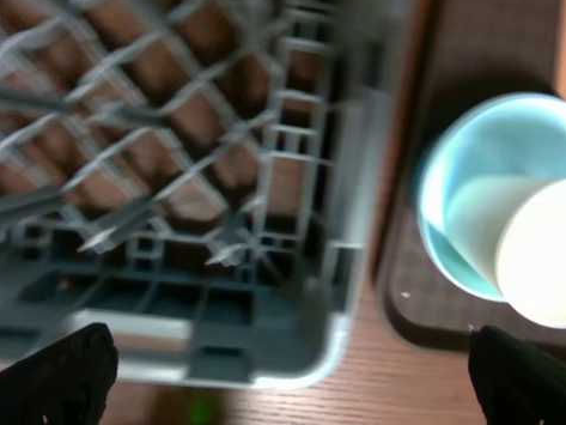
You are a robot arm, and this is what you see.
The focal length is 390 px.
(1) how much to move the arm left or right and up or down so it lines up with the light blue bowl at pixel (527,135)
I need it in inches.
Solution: 5.9 inches right and 0.3 inches up in the end effector's frame.
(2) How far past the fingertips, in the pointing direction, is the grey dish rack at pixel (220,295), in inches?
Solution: Around 5.2 inches forward.
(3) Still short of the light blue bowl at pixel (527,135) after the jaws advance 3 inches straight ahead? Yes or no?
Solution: Yes.
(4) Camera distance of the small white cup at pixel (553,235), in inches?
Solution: Looks like 7.1 inches.
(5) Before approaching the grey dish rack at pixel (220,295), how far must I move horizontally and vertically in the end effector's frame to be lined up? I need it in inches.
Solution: In the gripper's frame, pointing the fingers straight at the grey dish rack at pixel (220,295) calls for a shift of 1.7 inches left and 3.5 inches down.
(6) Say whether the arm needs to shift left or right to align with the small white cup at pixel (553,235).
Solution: Right, that's it.
